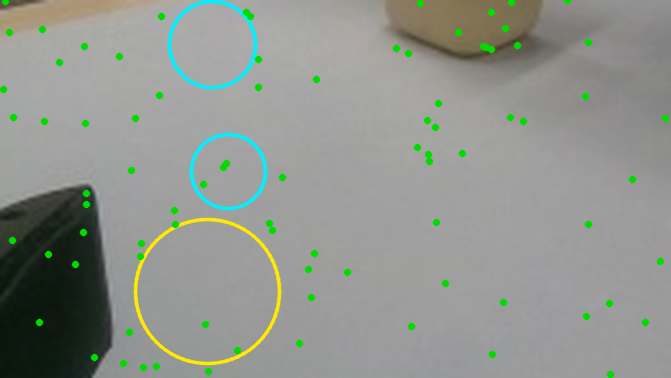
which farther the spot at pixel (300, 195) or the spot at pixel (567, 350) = The spot at pixel (300, 195)
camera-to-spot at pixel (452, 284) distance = 26 cm
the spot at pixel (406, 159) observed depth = 33 cm
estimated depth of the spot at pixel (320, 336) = 24 cm
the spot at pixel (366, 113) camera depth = 37 cm
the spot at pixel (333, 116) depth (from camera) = 36 cm
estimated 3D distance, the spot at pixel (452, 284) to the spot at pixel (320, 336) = 5 cm
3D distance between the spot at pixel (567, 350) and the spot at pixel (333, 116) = 17 cm
